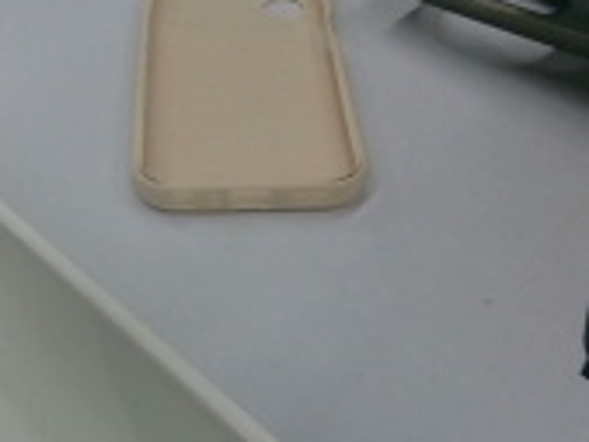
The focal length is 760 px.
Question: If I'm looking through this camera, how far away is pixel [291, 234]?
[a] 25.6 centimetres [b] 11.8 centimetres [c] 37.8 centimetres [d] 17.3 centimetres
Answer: a

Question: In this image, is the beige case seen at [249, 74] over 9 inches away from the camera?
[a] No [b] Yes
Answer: b

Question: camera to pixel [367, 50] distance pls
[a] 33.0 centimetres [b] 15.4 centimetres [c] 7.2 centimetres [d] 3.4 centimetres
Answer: a

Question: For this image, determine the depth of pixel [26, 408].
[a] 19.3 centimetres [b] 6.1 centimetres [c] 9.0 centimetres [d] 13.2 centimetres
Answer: a

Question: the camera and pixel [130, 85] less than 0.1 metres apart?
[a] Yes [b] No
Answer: b

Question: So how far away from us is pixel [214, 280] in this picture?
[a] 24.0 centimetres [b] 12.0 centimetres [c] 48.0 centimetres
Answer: a

